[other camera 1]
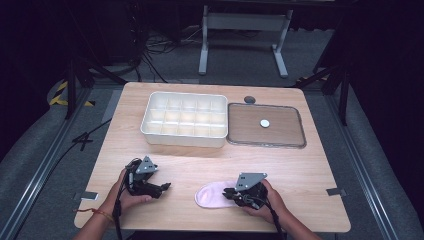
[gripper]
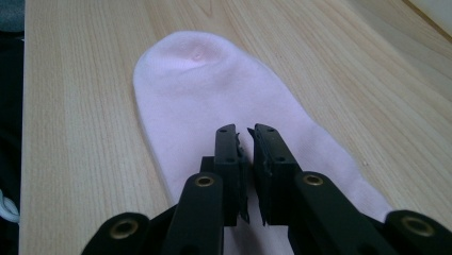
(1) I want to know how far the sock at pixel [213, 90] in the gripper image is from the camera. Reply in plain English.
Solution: Its depth is about 0.128 m.
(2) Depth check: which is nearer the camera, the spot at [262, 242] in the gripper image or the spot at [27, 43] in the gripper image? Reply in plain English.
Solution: Going with the spot at [262, 242] in the gripper image.
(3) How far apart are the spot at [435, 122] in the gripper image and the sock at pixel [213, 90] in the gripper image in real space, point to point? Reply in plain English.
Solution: 0.125 m or so.
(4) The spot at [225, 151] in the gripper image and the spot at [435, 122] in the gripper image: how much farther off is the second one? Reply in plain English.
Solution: by 0.056 m
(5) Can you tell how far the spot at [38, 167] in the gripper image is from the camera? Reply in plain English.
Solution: I'd say 0.113 m.
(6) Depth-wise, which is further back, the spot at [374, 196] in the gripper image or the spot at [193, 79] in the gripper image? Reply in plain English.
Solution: I think the spot at [193, 79] in the gripper image.
